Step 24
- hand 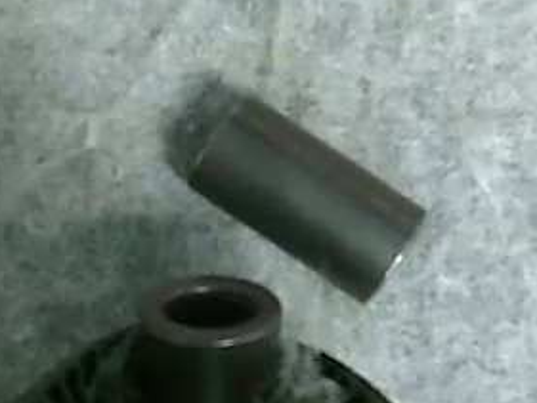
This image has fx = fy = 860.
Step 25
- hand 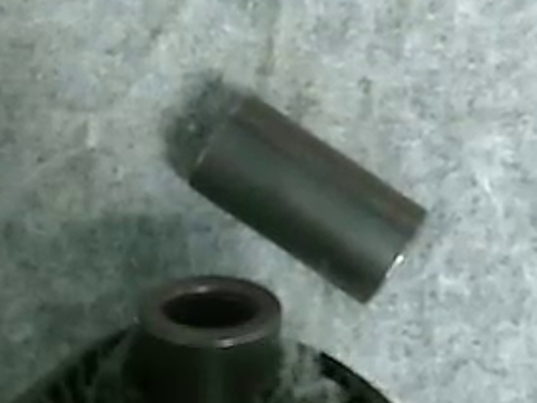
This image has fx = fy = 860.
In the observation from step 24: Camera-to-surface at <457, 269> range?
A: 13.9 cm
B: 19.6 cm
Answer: A
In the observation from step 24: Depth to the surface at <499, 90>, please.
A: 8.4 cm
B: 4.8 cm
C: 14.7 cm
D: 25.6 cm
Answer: C
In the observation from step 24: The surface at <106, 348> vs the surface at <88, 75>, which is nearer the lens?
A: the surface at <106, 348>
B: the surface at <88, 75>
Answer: A
